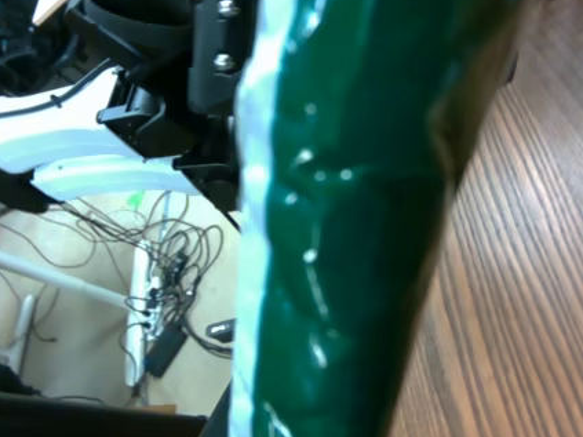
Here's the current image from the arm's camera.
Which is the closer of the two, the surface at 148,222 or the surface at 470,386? surface at 470,386
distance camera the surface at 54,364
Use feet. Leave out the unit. 6.6
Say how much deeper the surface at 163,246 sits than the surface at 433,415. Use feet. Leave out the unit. 4.9
